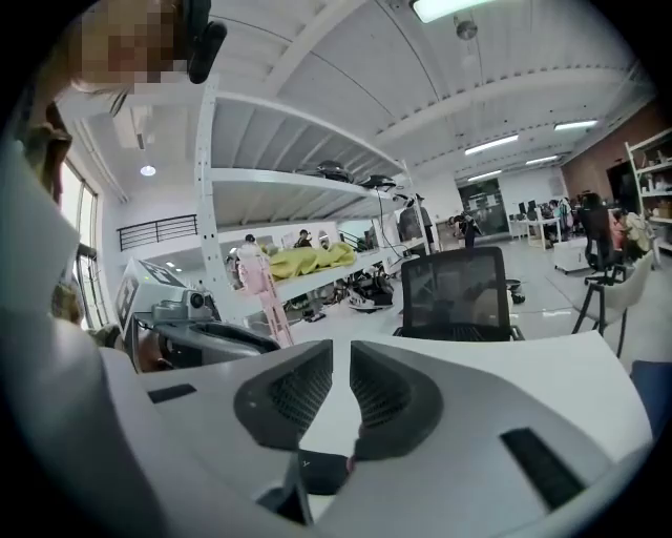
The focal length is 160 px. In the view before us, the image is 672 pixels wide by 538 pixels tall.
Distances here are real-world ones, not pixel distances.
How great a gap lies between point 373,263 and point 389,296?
29.1 cm

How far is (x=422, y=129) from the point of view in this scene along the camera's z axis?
2.106 meters

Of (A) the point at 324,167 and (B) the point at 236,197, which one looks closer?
(B) the point at 236,197

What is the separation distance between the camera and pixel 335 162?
933 mm

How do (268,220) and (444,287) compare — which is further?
(268,220)

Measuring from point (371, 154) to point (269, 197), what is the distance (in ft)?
3.321

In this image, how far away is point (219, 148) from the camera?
677 millimetres

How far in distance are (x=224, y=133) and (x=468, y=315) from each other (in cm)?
149.5

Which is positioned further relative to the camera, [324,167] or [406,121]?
[406,121]

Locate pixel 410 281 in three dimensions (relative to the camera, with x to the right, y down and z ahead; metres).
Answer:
(0.366, 0.094, 0.768)

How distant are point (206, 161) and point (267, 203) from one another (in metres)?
0.412

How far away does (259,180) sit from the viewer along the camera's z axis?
491 millimetres

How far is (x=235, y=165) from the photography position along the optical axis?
88.9 centimetres

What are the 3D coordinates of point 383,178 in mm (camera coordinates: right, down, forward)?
(397, -748, 1272)

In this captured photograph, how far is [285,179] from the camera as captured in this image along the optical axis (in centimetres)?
56.1

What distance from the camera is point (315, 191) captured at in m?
0.807

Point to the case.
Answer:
(321, 470)

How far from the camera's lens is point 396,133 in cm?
202.9
